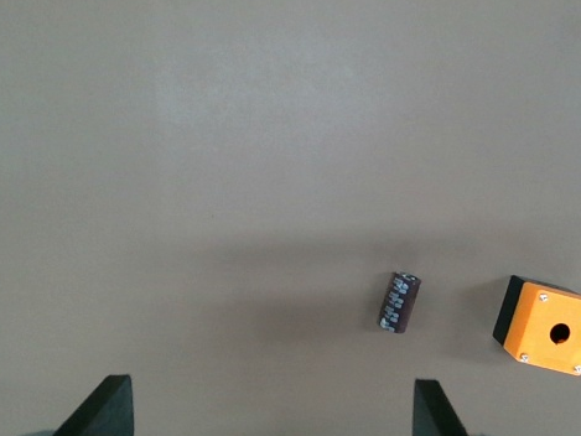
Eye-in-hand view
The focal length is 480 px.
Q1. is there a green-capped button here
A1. no

Q2. Find the depth of the surface at [9, 61]. Answer in a sentence.
A2. The scene depth at the surface at [9, 61] is 0.508 metres.

